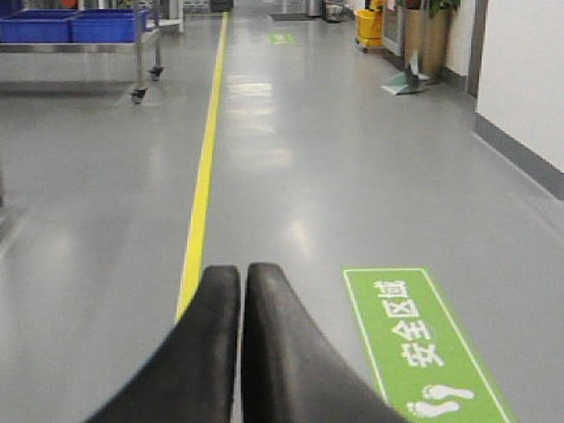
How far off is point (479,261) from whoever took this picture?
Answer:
roughly 7.3 ft
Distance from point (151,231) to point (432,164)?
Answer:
roughly 4.7 ft
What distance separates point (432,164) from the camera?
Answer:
roughly 10.2 ft
